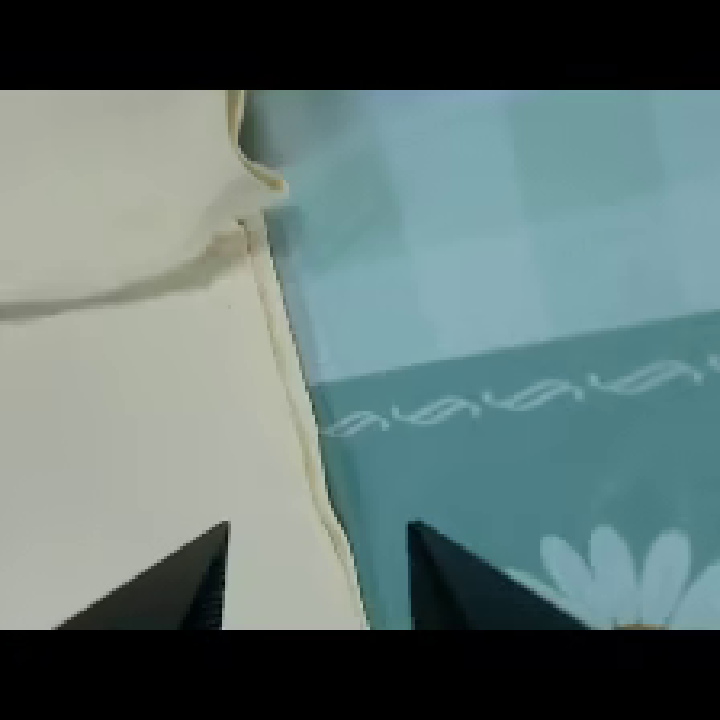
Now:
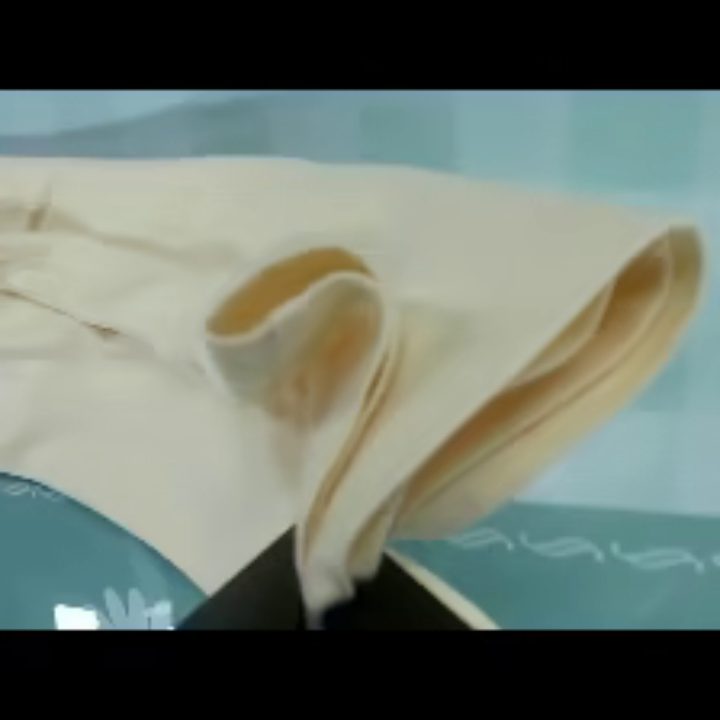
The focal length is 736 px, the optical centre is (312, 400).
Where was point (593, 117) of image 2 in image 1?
out of view
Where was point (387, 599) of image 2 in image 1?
on the gripper
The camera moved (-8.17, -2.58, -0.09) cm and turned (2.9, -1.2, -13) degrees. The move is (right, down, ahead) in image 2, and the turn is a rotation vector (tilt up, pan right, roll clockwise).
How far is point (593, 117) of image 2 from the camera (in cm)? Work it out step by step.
In image 1: out of view, so can't triangulate
Depth by eye ~ 25.2 cm
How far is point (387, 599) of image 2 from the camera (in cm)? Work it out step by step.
In image 1: it moves with the camera, so can't triangulate
Depth by eye ~ 14.2 cm
